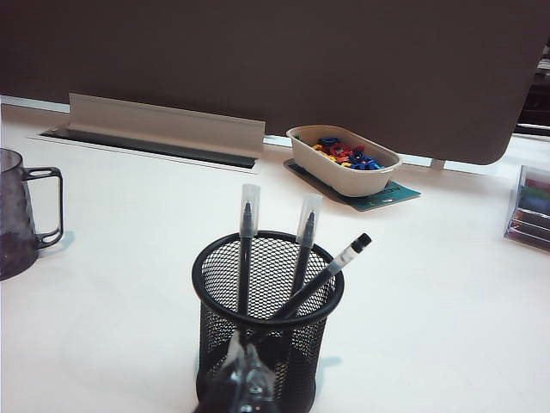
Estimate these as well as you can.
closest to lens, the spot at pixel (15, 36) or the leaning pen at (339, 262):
The leaning pen at (339, 262)
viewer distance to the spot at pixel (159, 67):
0.71 m
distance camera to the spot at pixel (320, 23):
0.63 m
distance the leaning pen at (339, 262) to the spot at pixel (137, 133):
0.60 m
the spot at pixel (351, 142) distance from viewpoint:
0.63 m
